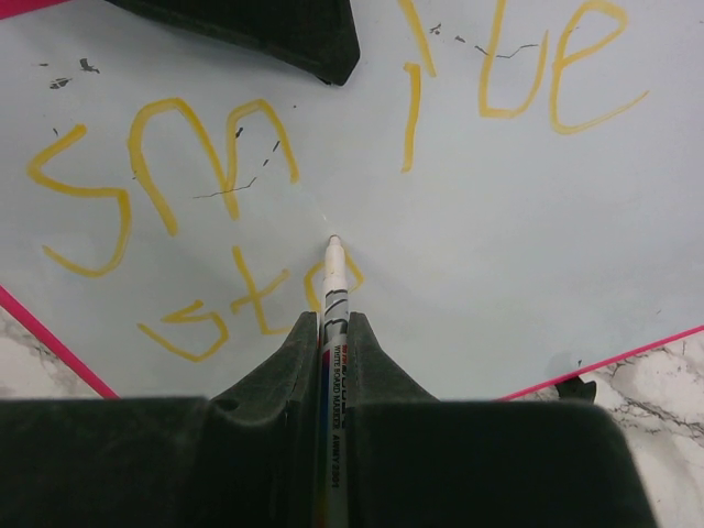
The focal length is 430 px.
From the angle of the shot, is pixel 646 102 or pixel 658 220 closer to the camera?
pixel 646 102

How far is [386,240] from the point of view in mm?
196

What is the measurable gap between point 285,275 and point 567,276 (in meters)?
0.160

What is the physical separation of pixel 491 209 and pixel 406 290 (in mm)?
57

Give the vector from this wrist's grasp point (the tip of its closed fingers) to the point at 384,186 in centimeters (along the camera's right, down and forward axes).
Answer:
(1.8, -5.2, 2.9)

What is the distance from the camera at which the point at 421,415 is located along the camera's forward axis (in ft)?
0.112

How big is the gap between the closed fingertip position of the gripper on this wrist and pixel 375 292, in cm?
6.6

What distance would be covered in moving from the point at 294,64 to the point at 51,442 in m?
0.128

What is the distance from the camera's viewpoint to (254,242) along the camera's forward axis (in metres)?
0.178

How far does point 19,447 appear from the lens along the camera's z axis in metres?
0.032

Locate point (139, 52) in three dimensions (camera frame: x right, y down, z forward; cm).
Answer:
(-6.4, -6.3, 12.6)

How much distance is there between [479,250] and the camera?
0.215 meters

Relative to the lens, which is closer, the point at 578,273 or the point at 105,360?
the point at 105,360

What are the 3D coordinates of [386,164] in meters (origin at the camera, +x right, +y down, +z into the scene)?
(0.013, -0.040, 0.172)

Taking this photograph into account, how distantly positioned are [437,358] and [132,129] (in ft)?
0.648

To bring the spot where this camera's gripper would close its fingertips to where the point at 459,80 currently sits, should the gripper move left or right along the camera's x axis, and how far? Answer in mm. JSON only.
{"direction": "right", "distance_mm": 44}

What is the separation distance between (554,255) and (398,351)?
0.100 metres

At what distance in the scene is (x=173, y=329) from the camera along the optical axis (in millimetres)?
194

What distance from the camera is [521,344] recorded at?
273 millimetres

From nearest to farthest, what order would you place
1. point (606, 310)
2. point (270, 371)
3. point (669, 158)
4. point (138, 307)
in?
point (270, 371) → point (138, 307) → point (669, 158) → point (606, 310)

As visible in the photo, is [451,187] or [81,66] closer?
[81,66]

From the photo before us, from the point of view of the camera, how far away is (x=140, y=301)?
0.592 ft

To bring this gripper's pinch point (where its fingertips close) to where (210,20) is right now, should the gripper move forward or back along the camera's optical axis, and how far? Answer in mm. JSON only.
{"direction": "back", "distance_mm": 34}

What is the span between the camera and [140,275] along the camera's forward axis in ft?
0.568

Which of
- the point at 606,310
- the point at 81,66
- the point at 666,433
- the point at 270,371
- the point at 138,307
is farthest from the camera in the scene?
the point at 666,433

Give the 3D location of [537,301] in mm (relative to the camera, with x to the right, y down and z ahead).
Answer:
(106, 21, 251)

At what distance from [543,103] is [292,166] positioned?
0.103m
